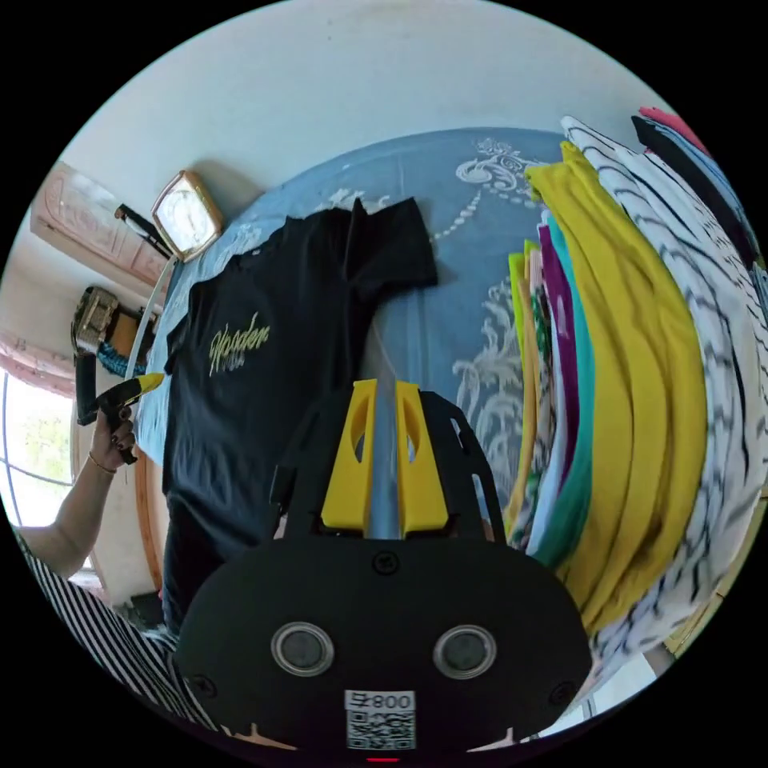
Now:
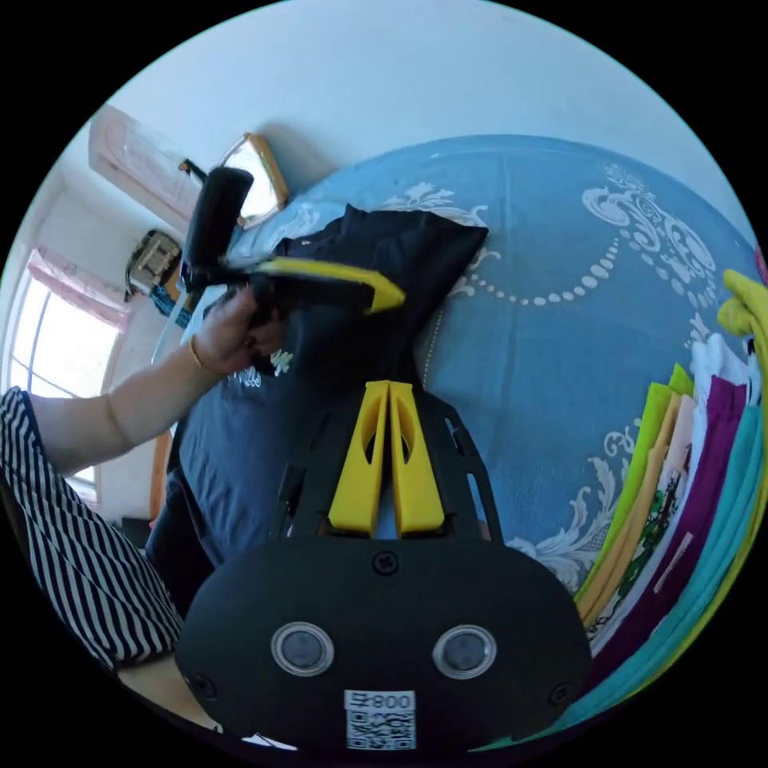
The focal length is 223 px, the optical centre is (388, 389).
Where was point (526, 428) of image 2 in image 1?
[436, 302]
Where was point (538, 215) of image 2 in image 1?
[423, 193]
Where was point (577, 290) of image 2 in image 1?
[451, 227]
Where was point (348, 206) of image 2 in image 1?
[287, 217]
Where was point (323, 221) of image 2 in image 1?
[266, 233]
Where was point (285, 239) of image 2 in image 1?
[234, 256]
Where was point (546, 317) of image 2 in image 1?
[434, 247]
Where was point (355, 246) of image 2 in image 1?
[300, 242]
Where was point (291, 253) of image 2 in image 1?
[243, 264]
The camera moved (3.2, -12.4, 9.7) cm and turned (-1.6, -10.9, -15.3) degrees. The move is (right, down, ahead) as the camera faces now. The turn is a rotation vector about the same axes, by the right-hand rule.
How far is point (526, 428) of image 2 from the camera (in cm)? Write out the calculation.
In image 1: (436, 302)
Lens distortion: too large to triangulate
Depth by eye ≈ 15.8 cm
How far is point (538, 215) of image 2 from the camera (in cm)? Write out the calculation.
In image 1: (423, 193)
Lens distortion: too large to triangulate
Depth by eye ≈ 20.3 cm
